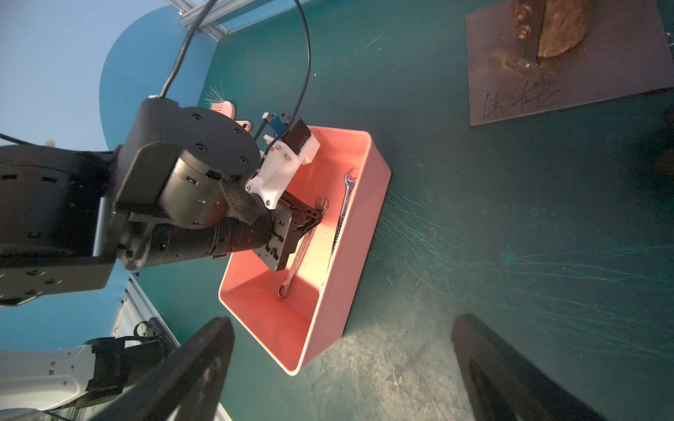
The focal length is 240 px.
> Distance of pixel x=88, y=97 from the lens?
Approximately 57.7 cm.
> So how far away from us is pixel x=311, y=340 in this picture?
About 22.4 cm.
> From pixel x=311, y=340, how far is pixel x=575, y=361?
Around 21.4 cm, point to point.
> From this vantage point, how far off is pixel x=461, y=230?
Roughly 24.8 cm.
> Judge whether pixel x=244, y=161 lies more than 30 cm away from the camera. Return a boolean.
False
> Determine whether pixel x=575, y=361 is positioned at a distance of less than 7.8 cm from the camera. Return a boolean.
False
